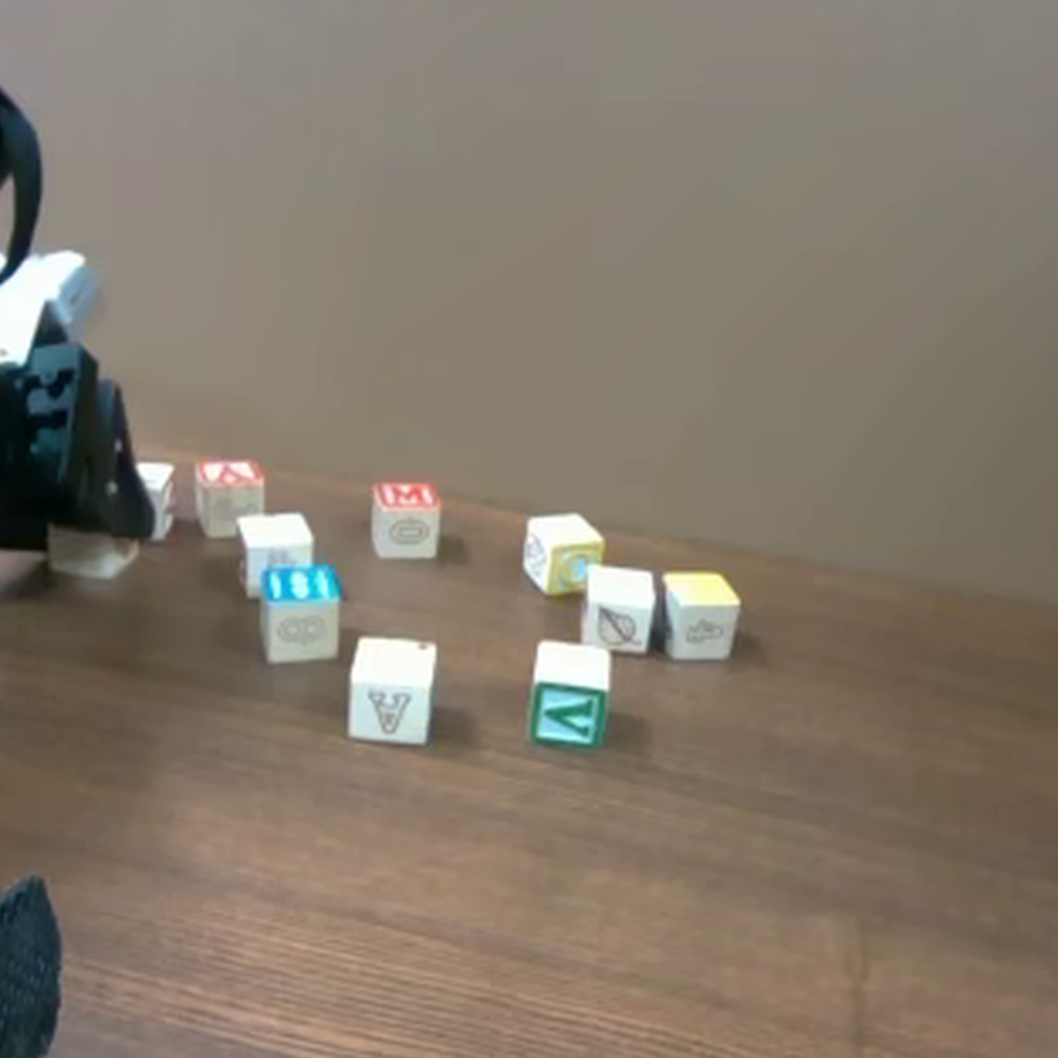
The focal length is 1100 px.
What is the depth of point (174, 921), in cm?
33.6
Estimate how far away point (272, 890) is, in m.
0.353
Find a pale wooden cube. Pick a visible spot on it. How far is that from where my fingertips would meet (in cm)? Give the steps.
Where the fingertips would meet: at (585, 950), depth ≈ 9.5 cm
Pale wooden cube: at (302, 589), depth ≈ 46.9 cm
Forward = object depth - fingertip depth = 46.9 - 9.5 = 37.4 cm
Right of the fingertips ≈ -12.2 cm
Down from the fingertips ≈ -1.7 cm
Total distance = √(forward² + right² + down²) = √(37.4² + (-12.2)² + (-1.7)²) = 39.4 cm
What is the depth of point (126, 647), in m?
0.466
